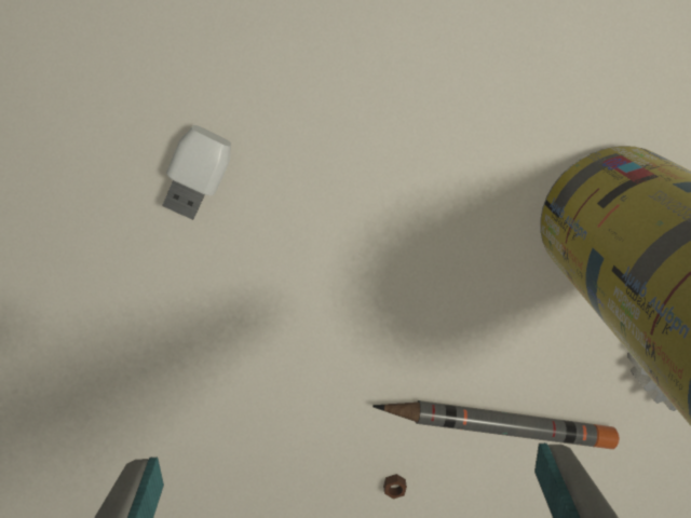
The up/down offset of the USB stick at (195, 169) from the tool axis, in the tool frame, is 0.03 m up.
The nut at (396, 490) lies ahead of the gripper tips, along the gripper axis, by 0.11 m.
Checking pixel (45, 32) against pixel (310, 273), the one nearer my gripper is pixel (310, 273).
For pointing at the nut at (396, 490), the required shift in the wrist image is down.
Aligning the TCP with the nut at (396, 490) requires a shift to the right.
